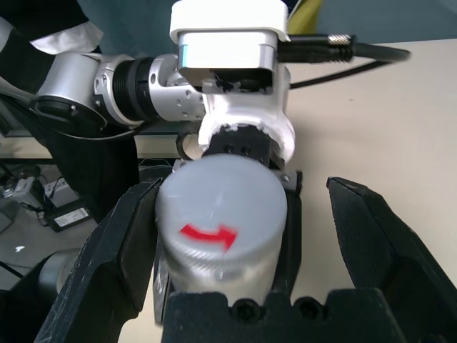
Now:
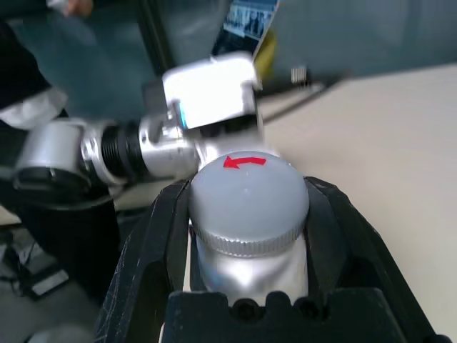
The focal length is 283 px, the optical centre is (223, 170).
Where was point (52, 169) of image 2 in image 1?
[67, 101]
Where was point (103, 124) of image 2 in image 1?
[120, 59]
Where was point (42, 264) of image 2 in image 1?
[65, 199]
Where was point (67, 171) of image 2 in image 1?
[80, 103]
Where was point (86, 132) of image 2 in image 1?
[101, 65]
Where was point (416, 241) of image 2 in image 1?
[434, 223]
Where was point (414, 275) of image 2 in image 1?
hidden
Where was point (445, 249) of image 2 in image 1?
out of view
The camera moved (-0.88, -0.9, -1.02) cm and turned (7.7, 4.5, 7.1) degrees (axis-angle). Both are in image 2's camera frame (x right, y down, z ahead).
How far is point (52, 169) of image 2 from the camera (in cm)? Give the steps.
In image 1: (67, 101)
Lens distortion: small
Corrected for the turn = (67, 101) rotated by (-7.7, -4.5, -7.1) degrees = (35, 159)
Shift in x = 35 - 52 = -17 px
Pixels from centre = 35 - 223 = -188 px
Depth = (focal length · move right - pixels from centre · move ahead) / shift = (283 · (-0.88) - (-188) · (-1.02)) / (-17) = (-249.04 - 191.76) / (-17) = -440.8 / (-17) = 25.9 cm
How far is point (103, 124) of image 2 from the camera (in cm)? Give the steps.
In image 1: (120, 59)
Lens distortion: small
Corrected for the turn = (120, 59) rotated by (-7.7, -4.5, -7.1) degrees = (88, 113)
Shift in x = 88 - 103 = -15 px
Pixels from centre = 88 - 223 = -135 px
Depth = (focal length · move right - pixels from centre · move ahead) / shift = (283 · (-0.88) - (-135) · (-1.02)) / (-15) = (-249.04 - 137.7) / (-15) = -386.74 / (-15) = 25.8 cm
